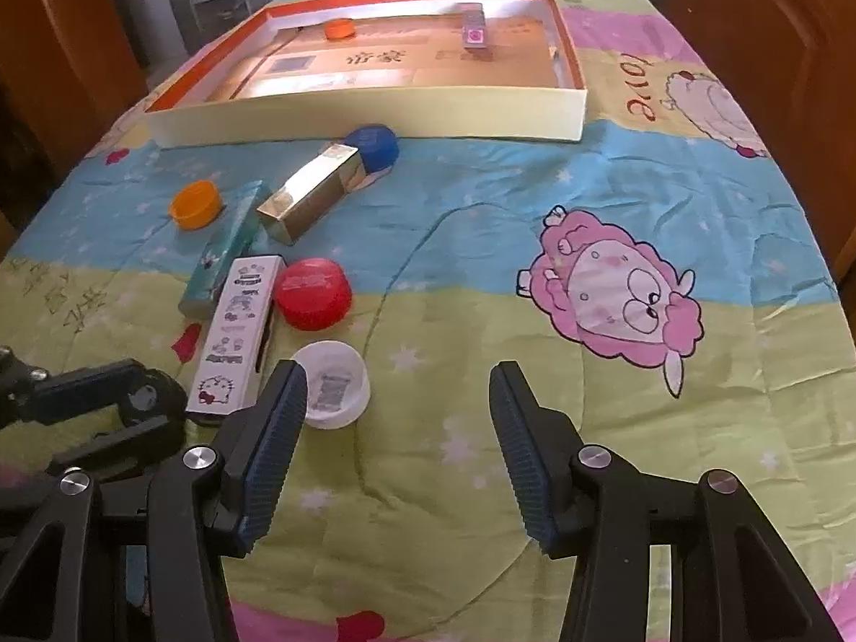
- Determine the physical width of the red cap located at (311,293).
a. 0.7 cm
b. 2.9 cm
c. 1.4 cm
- b
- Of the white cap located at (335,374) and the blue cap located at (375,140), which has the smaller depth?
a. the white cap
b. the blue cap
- a
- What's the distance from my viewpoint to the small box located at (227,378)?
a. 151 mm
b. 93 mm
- a
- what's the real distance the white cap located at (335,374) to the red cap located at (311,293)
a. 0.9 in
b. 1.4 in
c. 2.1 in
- b
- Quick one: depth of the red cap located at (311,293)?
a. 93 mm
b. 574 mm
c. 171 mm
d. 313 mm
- c
